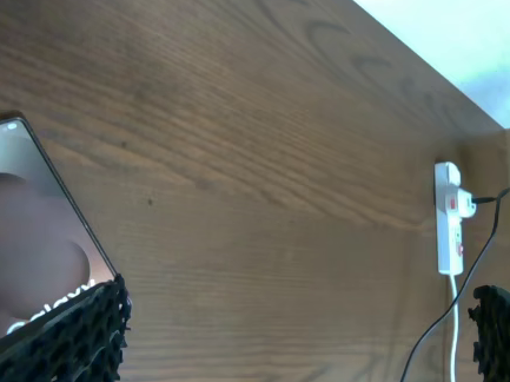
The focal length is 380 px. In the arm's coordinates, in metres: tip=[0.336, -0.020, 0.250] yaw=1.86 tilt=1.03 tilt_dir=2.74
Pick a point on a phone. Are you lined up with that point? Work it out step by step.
Phone: at (19, 252)
Spot straight below the gripper: (45, 283)
Error right in the image ≈ -0.018 m
Error up in the image ≈ 0.019 m
Image right, in the arm's axes = (cos(yaw), sin(yaw)) = (cos(1.86), sin(1.86)) = (-0.285, 0.958)
Image up, in the arm's axes = (-sin(yaw), cos(yaw)) = (-0.958, -0.285)
Move = error right × image right + error up × image up = -0.018 × (-0.285, 0.958) + 0.019 × (-0.958, -0.285) = (-0.013, -0.023) m
Goal = tip + move = (0.336, -0.020) + (-0.013, -0.023) = (0.323, -0.043) m
Distance to move = √((-0.013)² + (-0.023)²) = 0.026 m
Lined up (within 0.02 m)? 0.026 ≥ 0.02, so no
